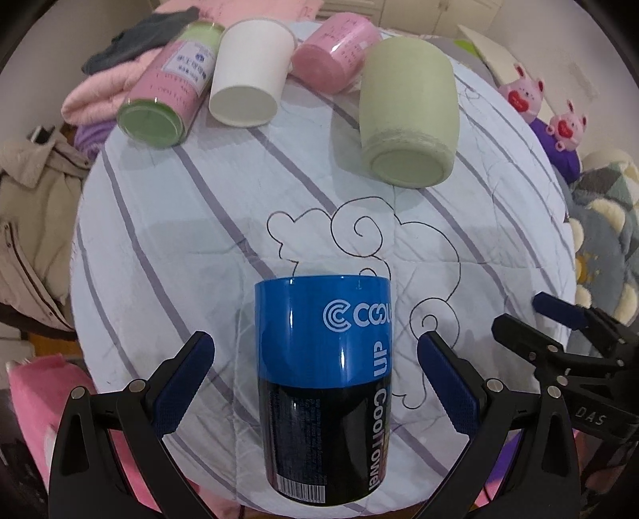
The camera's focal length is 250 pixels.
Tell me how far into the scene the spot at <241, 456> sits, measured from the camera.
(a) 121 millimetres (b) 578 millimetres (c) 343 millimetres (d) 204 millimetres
(a) 121 millimetres
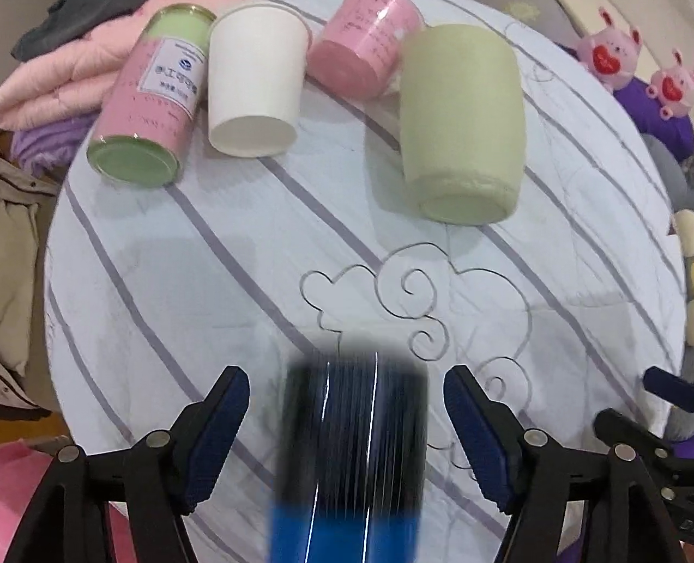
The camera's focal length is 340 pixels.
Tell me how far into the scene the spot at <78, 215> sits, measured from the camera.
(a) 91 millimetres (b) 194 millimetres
(b) 194 millimetres
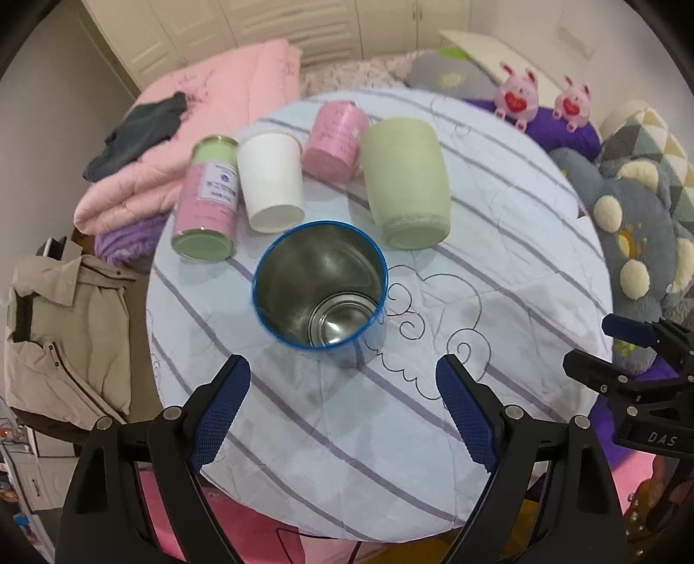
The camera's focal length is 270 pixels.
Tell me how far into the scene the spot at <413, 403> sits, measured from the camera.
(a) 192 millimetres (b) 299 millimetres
(a) 192 millimetres
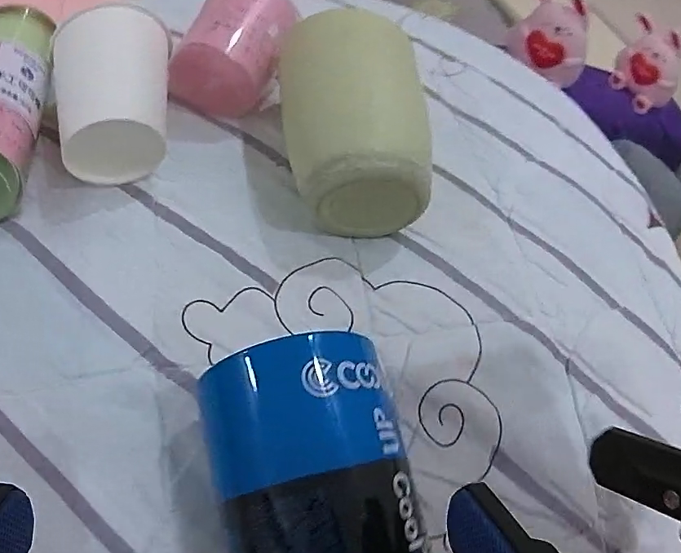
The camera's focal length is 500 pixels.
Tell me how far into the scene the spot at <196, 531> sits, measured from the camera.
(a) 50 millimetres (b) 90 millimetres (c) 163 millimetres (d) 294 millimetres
(c) 163 millimetres
